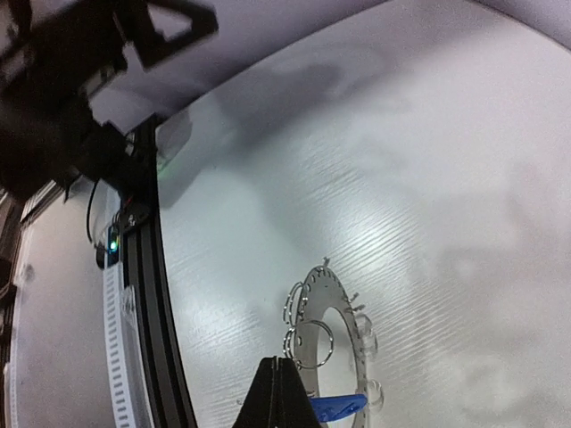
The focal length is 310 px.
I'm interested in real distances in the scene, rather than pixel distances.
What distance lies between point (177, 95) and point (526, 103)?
655 mm

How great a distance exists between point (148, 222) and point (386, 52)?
46.6 cm

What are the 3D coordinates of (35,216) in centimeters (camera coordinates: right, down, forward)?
(-69.9, 0.5, 69.1)

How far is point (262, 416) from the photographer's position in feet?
0.198

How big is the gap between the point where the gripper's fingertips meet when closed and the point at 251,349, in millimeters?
202

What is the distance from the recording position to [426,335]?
0.221m

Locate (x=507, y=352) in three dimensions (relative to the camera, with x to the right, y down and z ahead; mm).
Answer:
(187, 113, 183)

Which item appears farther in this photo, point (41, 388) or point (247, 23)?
point (247, 23)

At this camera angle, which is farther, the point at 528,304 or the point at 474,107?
the point at 474,107

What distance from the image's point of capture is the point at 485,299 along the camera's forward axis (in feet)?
0.699

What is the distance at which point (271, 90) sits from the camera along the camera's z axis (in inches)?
19.17

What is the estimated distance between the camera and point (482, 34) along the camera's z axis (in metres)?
0.374

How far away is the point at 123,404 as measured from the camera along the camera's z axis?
11.52 inches

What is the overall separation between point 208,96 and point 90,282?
0.410m

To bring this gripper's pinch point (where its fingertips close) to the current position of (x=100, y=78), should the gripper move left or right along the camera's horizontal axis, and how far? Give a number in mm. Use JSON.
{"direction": "left", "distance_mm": 117}

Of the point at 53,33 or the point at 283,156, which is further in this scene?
the point at 283,156

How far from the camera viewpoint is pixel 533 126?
266 mm

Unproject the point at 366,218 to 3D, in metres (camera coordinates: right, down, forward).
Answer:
(0.090, 0.004, 0.301)

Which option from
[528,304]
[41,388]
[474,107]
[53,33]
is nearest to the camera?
[53,33]

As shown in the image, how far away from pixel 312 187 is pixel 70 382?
454 millimetres

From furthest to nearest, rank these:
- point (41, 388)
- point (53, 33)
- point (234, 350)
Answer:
1. point (41, 388)
2. point (234, 350)
3. point (53, 33)

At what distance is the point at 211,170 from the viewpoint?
1.436 ft

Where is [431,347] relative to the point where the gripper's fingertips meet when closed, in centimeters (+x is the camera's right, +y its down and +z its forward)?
(12.6, 5.8, 12.1)

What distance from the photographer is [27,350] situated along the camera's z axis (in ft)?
1.381

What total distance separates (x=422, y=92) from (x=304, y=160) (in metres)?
0.190

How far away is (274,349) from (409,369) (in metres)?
0.124

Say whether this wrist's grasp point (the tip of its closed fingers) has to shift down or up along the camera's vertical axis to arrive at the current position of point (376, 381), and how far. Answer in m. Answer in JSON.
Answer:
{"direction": "down", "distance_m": 0.086}
